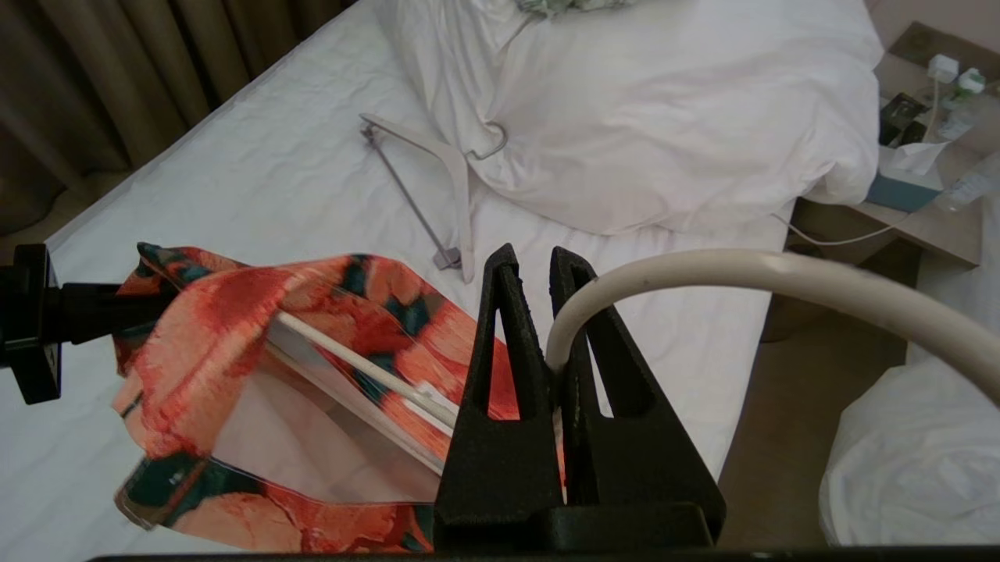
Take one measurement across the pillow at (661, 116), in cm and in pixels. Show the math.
True size ≈ 92.2 cm
Edges: (432, 116), (876, 116)
Size in pixels = 876 - 432 = 444 px
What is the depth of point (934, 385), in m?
1.018
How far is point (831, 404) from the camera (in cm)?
150.9
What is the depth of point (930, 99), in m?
1.356
